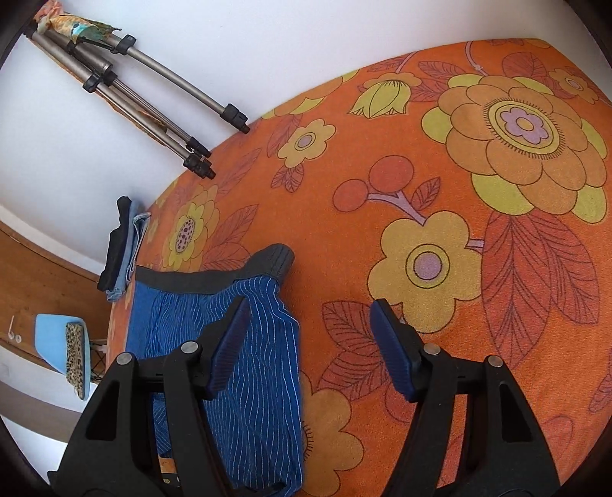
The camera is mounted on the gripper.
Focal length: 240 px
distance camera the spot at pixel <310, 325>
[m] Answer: 0.145 meters.
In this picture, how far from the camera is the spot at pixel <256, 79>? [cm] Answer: 26.5 centimeters.
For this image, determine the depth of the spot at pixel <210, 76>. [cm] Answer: 25.3 centimeters.
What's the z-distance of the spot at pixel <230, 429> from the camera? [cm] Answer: 12.6 centimeters.
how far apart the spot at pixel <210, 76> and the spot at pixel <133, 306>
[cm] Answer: 40.9 centimeters.
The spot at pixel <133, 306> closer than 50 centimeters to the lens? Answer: Yes.
